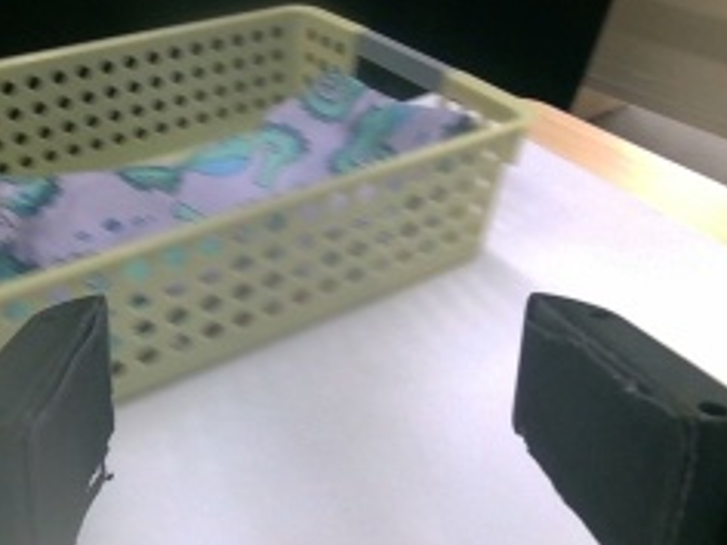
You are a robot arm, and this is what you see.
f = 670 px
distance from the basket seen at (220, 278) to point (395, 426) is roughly 9 centimetres
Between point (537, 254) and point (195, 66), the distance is 24 centimetres.
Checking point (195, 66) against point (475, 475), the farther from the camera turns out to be point (195, 66).
